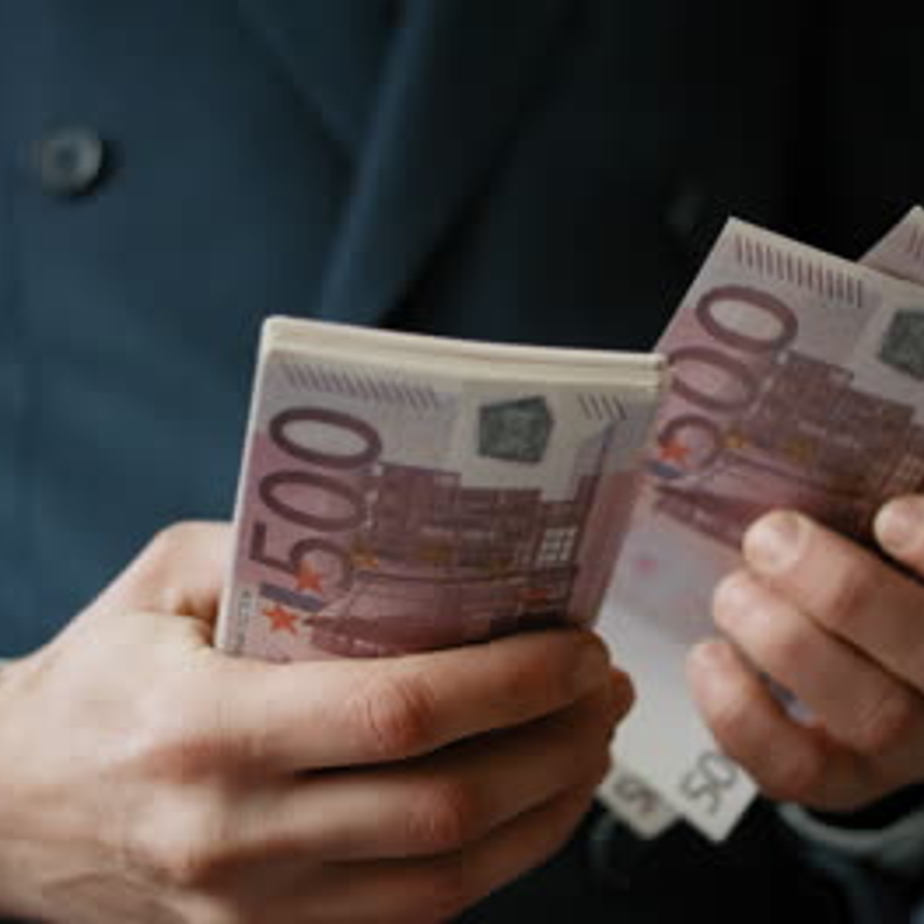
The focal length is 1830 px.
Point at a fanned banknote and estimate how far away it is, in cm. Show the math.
Position in the image: (785, 439)
Endpoints: (610, 782), (890, 278)
Apparent span = sqrt((890 - 610)^2 + (782 - 278)^2) = 577 px
True span: about 12.3 cm
Depth = focal length * true span / apparent span = 1830 * 12.3 / 577 = 39.0 cm
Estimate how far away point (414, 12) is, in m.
0.43
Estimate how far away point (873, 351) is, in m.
0.38
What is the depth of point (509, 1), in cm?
43.5
